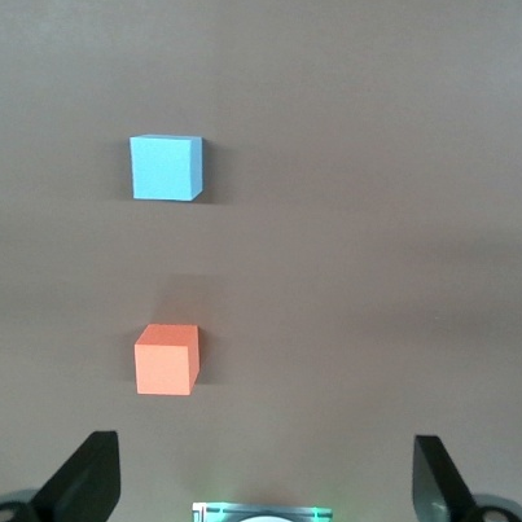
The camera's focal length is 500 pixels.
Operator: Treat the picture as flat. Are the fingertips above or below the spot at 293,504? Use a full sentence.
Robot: The fingertips appear above the spot at 293,504 in the picture.
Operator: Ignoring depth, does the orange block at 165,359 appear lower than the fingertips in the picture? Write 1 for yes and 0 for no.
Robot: 0.
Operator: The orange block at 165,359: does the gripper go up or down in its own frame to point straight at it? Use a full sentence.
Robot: To aim directly at the orange block at 165,359, the end effector must shift, in its own frame, down.
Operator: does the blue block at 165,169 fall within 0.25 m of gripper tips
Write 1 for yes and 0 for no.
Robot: 0
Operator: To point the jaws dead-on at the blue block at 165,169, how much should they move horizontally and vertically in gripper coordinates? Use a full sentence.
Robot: Aligning the claw with the blue block at 165,169 in the gripper's frame takes 0.124 m to the left and 0.114 m up.
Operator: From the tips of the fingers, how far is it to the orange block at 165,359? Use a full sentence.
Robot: The orange block at 165,359 is located 0.432 m from the end effector's fingertips.
